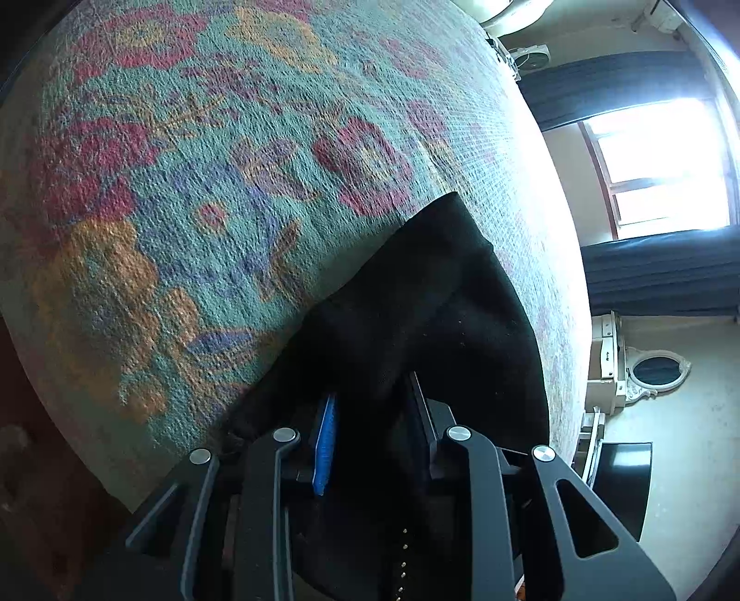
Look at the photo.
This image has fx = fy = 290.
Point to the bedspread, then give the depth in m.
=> column 185, row 185, 0.08 m
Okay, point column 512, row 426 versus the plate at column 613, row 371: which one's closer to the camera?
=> There isn't a plate in this view.
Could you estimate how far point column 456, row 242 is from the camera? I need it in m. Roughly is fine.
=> ~0.15 m.
